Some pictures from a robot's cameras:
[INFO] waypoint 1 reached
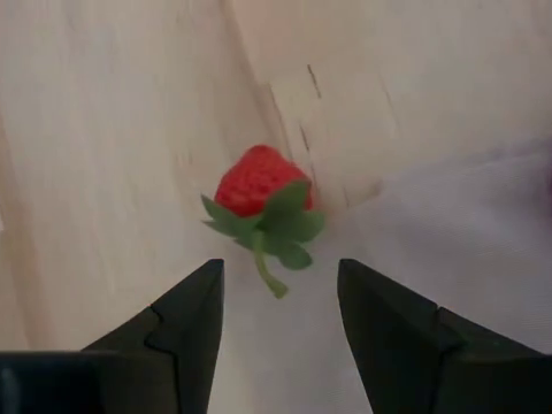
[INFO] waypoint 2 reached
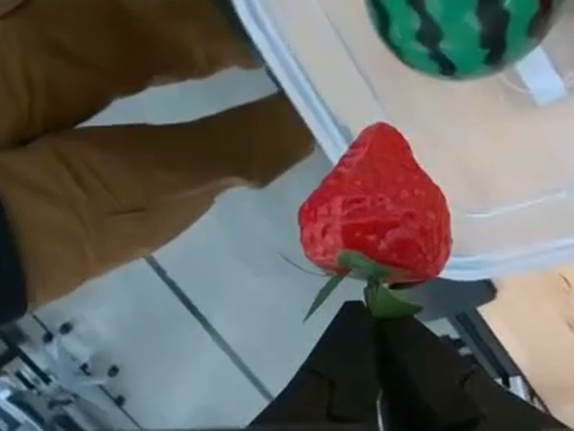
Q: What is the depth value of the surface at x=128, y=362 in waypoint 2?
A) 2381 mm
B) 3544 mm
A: A)
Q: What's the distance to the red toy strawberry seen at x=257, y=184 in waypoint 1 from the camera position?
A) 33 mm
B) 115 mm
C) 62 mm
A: B)
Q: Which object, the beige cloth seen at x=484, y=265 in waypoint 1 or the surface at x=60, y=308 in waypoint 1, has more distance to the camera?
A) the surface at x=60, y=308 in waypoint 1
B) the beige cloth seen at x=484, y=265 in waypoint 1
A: A)
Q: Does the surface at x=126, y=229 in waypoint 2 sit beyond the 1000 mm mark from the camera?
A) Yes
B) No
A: B)
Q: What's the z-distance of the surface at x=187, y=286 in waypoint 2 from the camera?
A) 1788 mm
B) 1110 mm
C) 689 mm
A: A)
